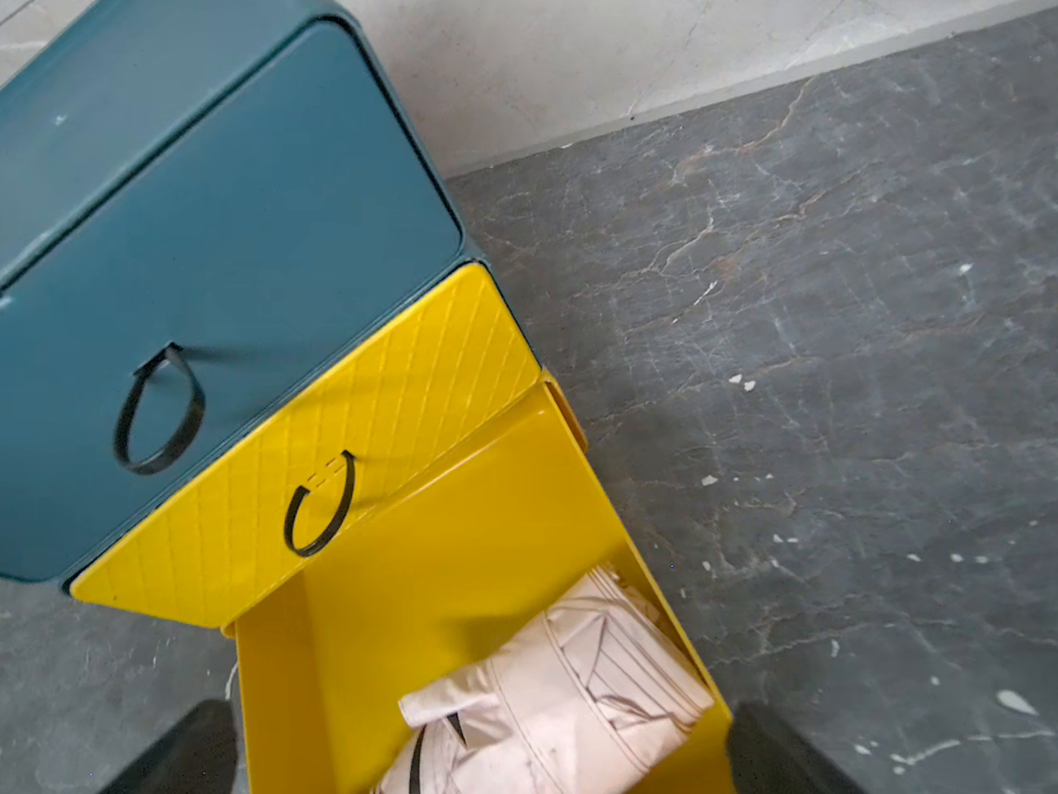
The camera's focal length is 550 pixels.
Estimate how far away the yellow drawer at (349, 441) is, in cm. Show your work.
Physical span ~ 18.1 cm
Edge pixels: (132, 611), (511, 315)
Span in pixels = sqrt((511 - 132)**2 + (611 - 315)**2) = 481 px
Depth = focal length * physical span / span in pixels = 550 * 18.1 / 481 = 20.7 cm
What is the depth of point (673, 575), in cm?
25.1
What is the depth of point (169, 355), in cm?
14.7
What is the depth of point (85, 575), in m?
0.19
